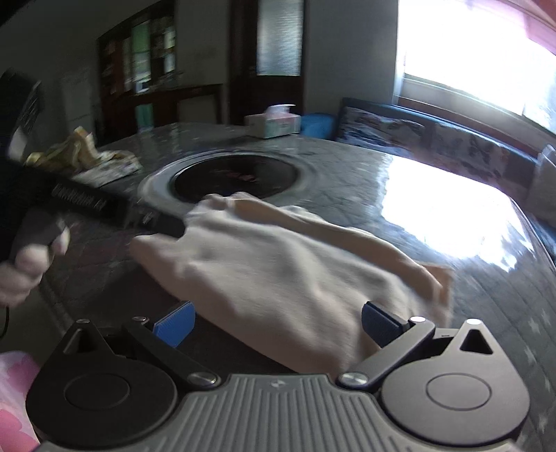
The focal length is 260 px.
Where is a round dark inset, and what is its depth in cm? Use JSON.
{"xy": [263, 176], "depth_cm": 44.2}
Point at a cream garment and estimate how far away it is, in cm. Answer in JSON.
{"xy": [284, 280], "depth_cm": 20.0}
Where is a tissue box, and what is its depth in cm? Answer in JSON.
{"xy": [261, 126], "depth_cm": 62.7}
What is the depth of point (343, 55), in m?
1.668
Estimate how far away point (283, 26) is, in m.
2.001
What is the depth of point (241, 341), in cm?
17.6
